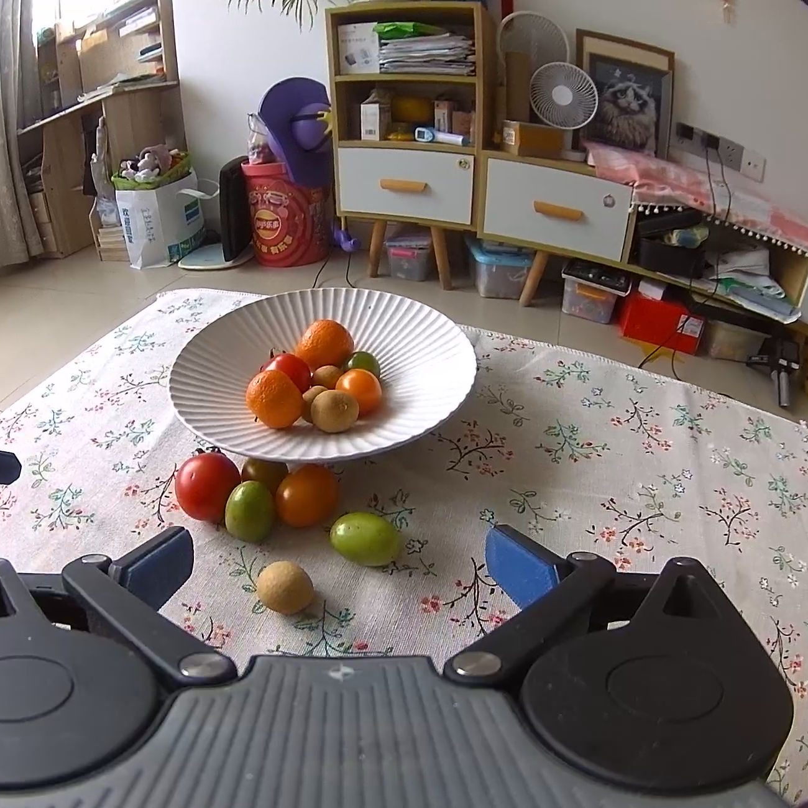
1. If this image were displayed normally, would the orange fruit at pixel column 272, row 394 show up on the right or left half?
left
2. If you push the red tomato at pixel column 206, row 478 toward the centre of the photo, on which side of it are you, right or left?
left
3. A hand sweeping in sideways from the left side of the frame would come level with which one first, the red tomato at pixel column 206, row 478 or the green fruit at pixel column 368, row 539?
the red tomato
